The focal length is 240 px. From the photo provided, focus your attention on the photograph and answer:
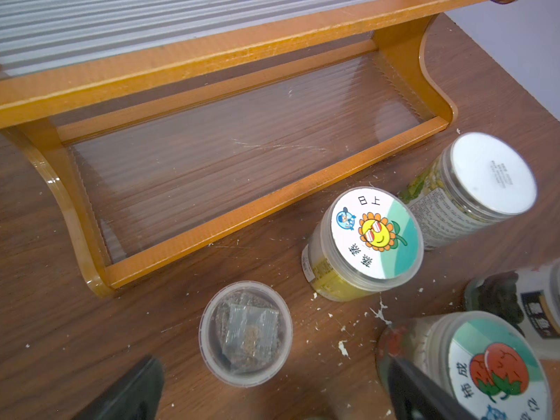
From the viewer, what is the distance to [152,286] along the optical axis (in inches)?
8.99

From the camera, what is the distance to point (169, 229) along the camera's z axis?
252 mm

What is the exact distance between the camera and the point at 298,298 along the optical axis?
0.248 m

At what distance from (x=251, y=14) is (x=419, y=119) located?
0.317 m

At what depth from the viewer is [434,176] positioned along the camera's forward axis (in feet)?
0.809

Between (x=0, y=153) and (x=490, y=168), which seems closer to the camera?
(x=490, y=168)

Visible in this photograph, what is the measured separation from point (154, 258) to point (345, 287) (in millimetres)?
181

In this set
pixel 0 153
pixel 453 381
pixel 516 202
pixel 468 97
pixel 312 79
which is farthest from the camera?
pixel 468 97

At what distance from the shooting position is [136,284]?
227mm

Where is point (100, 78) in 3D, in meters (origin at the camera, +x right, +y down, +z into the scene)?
(-0.092, -0.063, 0.122)

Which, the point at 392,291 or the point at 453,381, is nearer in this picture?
the point at 453,381

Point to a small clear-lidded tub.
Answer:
(246, 332)

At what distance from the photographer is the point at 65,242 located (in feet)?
0.762

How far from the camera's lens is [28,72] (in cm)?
12.0

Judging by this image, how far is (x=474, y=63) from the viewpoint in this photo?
0.497 metres

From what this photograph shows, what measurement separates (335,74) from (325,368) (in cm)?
40.1

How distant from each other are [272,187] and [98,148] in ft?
0.698

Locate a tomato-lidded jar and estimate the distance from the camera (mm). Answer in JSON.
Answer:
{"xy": [497, 367], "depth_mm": 164}

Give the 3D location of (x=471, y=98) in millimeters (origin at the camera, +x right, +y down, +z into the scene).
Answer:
(341, -185, 449)
